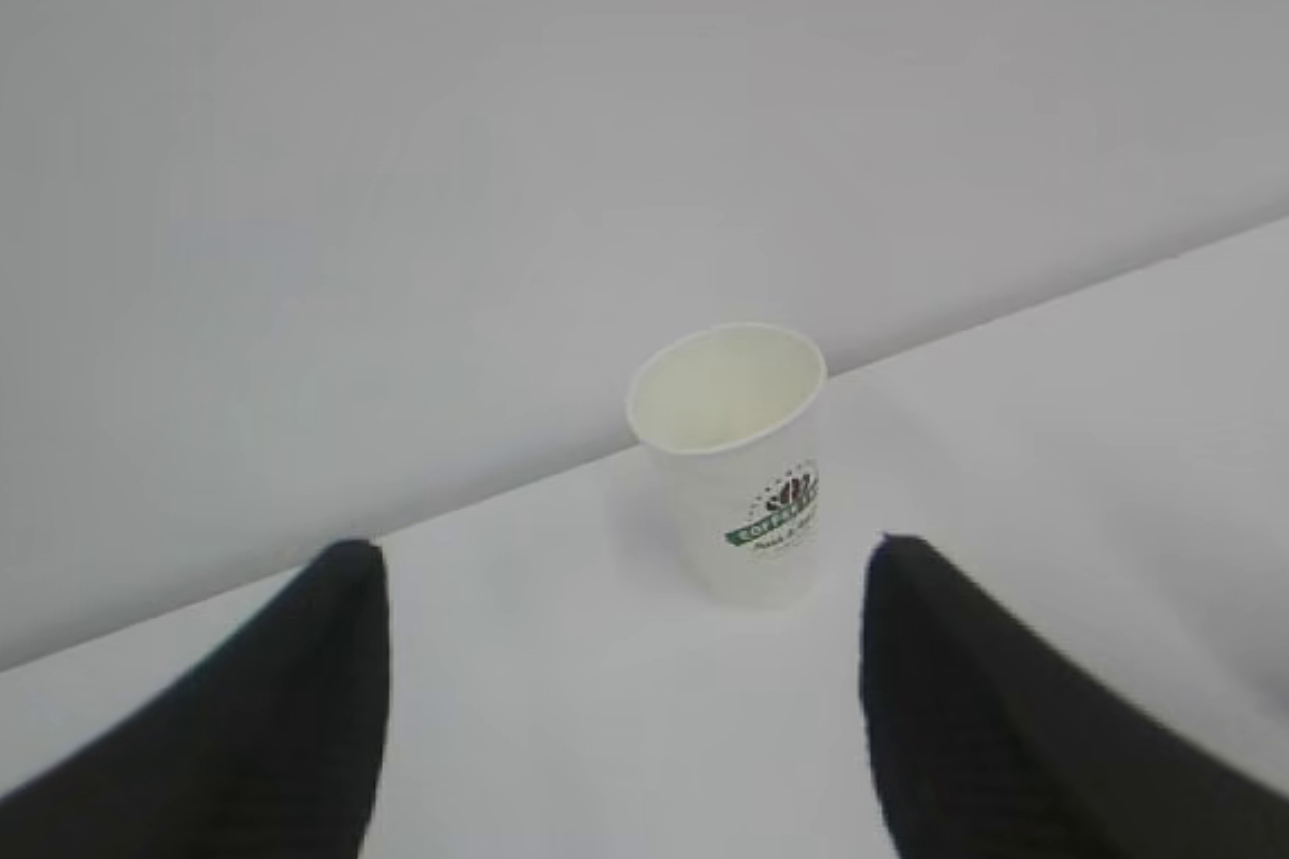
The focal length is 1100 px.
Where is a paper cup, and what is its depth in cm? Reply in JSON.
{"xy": [720, 405], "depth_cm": 52.8}
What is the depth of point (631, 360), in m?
0.629
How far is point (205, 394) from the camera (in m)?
0.564
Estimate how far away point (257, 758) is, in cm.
8.2
